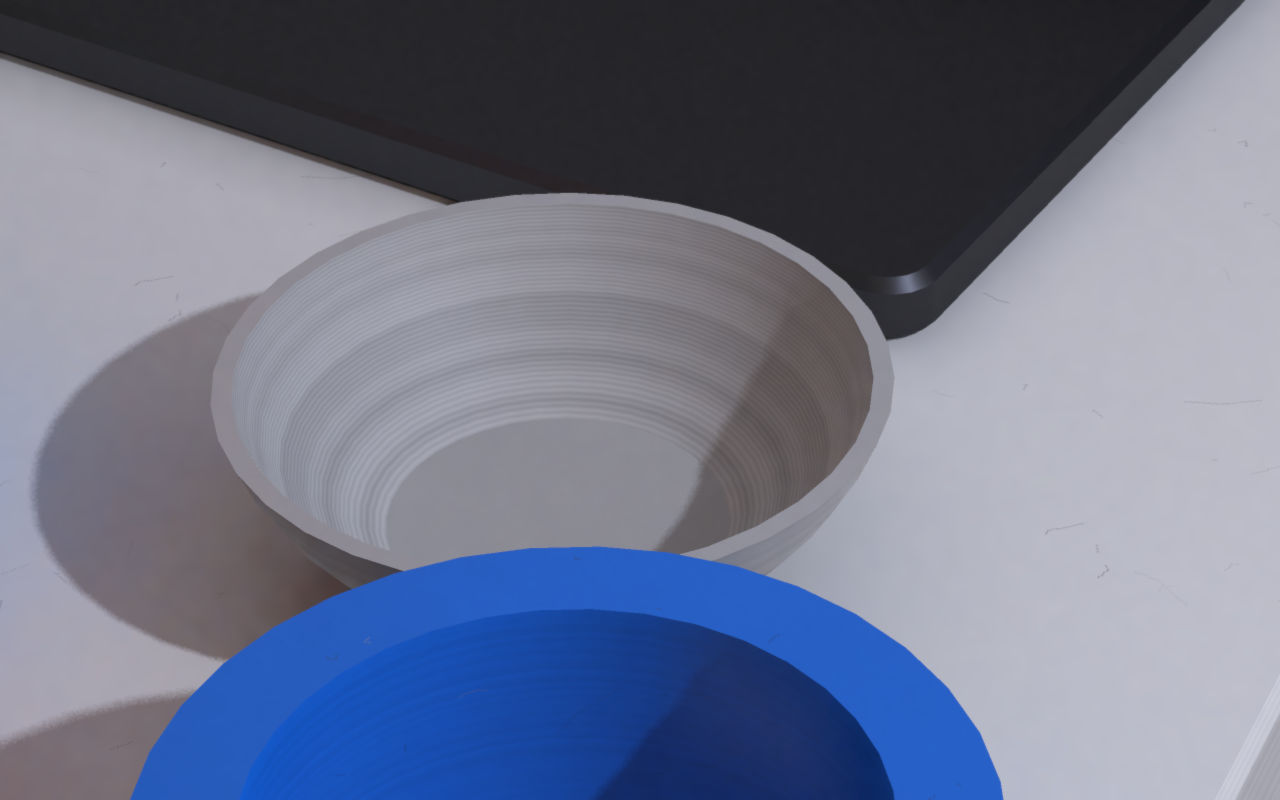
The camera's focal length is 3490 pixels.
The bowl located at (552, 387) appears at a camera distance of 0.540 m.
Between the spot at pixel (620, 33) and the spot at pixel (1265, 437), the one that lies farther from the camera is the spot at pixel (620, 33).
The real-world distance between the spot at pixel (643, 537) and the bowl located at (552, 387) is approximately 0.037 m.
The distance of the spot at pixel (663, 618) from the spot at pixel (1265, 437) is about 0.146 m.
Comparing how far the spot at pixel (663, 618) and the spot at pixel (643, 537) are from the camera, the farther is the spot at pixel (643, 537).
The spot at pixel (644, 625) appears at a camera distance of 0.430 m.
